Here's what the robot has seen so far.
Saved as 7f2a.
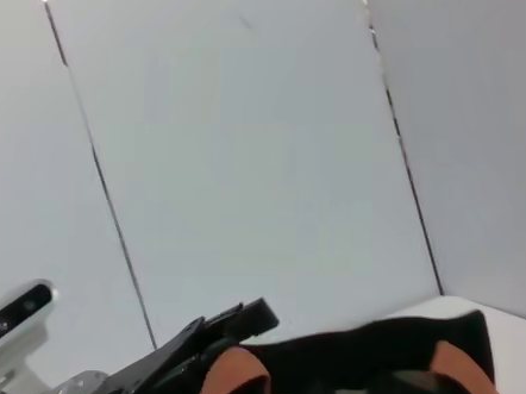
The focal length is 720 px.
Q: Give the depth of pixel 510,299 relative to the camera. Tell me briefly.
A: Measured from the camera, pixel 510,299 is 86.9 centimeters away.
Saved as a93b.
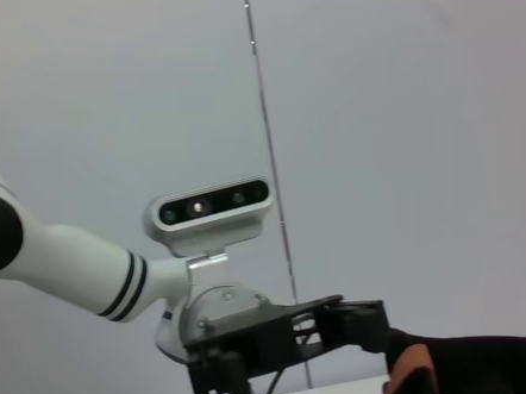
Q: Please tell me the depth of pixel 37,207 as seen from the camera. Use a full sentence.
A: Relative to the camera, pixel 37,207 sits at a depth of 85.8 centimeters.
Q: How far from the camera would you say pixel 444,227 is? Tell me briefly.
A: The camera is separated from pixel 444,227 by 90.4 centimeters.
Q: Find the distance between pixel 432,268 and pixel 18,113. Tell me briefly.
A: Straight-line distance, pixel 432,268 to pixel 18,113: 53.7 centimeters.
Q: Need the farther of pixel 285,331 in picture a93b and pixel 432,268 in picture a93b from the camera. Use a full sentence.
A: Of the pair pixel 285,331 in picture a93b and pixel 432,268 in picture a93b, the one farther out is pixel 432,268 in picture a93b.
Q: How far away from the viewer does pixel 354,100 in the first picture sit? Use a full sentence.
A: The distance from the camera to pixel 354,100 in the first picture is 95.4 centimeters.
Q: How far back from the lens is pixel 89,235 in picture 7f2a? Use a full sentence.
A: From where the picture was taken, pixel 89,235 in picture 7f2a is about 87.1 centimeters away.
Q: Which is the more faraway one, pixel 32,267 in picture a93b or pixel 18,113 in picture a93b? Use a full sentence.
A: Of pixel 32,267 in picture a93b and pixel 18,113 in picture a93b, the one with the larger depth is pixel 18,113 in picture a93b.
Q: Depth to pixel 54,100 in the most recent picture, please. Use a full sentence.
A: In camera coordinates, pixel 54,100 in the most recent picture has a depth of 84.7 centimeters.
